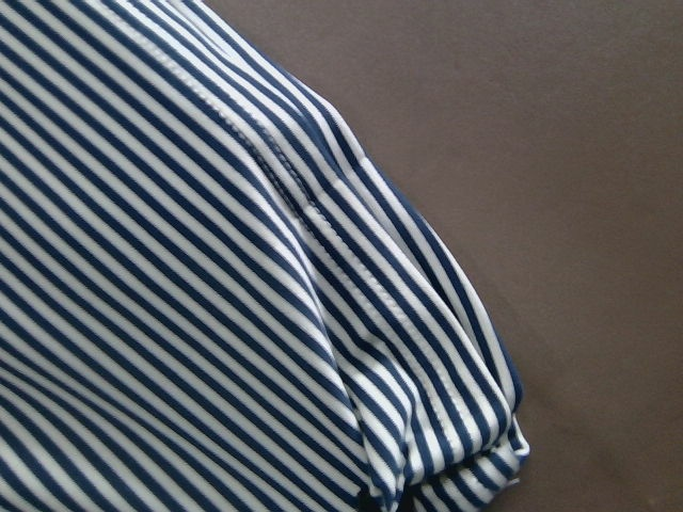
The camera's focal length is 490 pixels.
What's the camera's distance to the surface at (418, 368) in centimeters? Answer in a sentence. The range from the camera to the surface at (418, 368) is 15.2 centimeters.
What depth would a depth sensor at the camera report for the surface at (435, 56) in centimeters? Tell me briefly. The depth of the surface at (435, 56) is 16.6 centimeters.
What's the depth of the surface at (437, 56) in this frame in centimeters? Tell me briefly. The surface at (437, 56) is at a depth of 16.6 centimeters.
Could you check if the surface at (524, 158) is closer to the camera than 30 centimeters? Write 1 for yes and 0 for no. 1
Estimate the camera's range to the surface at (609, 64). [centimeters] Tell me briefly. The surface at (609, 64) is at a depth of 16.8 centimeters.
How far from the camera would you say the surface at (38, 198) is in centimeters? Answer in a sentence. The camera sees the surface at (38, 198) at a depth of 14.9 centimeters.
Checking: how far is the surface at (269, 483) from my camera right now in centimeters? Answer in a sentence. Measured from the camera, the surface at (269, 483) is 15.0 centimeters away.
